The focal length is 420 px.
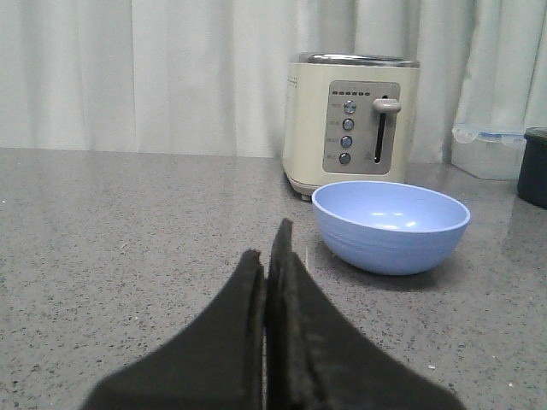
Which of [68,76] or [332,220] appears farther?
[68,76]

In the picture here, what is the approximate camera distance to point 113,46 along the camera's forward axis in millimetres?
708

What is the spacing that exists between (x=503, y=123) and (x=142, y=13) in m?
0.645

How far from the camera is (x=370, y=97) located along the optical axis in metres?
0.485

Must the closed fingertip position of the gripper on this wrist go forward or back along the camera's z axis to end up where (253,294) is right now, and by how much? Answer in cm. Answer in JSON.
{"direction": "back", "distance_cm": 3.0}

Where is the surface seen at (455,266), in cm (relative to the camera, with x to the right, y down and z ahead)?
(16.4, 7.2, 38.3)

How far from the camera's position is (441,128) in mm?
778

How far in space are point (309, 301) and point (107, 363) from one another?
20.8 cm

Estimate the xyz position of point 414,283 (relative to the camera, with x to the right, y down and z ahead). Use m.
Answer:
(0.117, 0.079, 0.352)

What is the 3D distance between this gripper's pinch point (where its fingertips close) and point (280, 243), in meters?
0.018

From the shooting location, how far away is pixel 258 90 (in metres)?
0.744

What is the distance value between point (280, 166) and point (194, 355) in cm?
66.0

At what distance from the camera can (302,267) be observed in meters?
0.104

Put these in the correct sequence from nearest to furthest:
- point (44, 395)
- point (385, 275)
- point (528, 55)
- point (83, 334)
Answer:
point (44, 395)
point (83, 334)
point (385, 275)
point (528, 55)

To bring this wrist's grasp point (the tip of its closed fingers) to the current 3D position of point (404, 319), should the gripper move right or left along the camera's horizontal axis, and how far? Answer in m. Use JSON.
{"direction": "right", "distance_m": 0.094}

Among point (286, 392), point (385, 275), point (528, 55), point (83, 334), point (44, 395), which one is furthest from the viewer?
point (528, 55)

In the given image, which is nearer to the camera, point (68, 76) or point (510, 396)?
point (510, 396)

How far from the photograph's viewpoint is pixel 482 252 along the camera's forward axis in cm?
41.5

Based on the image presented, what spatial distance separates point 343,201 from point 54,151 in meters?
0.571

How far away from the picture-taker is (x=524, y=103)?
0.741 meters

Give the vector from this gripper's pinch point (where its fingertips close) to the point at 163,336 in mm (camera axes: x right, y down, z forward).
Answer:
(-70, 62, 155)

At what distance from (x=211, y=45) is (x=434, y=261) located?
538mm

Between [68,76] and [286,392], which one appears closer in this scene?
[286,392]

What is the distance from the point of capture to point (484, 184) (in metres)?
0.655

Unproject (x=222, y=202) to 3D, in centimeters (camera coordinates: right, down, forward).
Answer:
(-6.4, 1.9, 52.5)

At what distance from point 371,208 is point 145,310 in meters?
0.241

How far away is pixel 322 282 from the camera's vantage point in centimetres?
34.7
